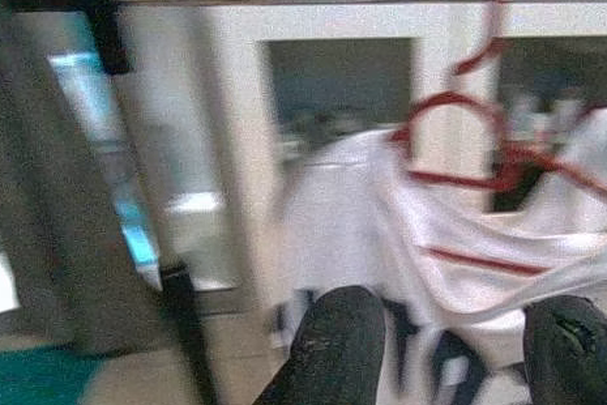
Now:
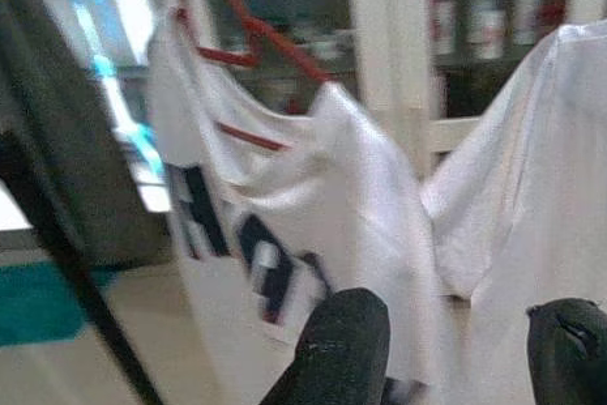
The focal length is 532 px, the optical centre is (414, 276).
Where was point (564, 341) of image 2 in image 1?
on the gripper
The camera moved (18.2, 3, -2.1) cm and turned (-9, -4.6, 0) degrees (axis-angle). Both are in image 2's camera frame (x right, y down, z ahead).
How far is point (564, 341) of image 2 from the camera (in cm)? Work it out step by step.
Same point in image 1: it moves with the camera, so can't triangulate
Estimated depth: about 8.2 cm
